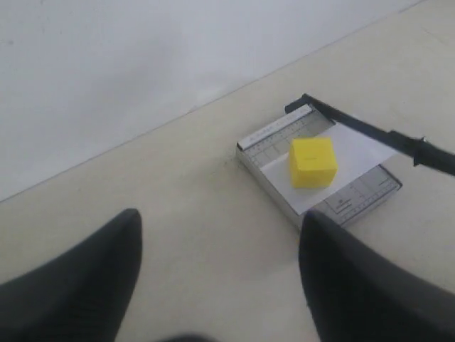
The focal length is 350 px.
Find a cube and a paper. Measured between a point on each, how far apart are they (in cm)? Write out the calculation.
Cube: at (313, 164), depth ≈ 53.8 cm
Paper: at (359, 153), depth ≈ 61.7 cm
Difference across the image ≈ 10.0 cm
Depth difference = 61.7 - 53.8 = 7.9 cm
Distance = √(difference across the image² + depth difference²) = √(10.0² + 7.9²) = 12.7 cm
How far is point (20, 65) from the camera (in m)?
0.464
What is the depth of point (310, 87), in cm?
75.0
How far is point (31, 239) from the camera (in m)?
0.594
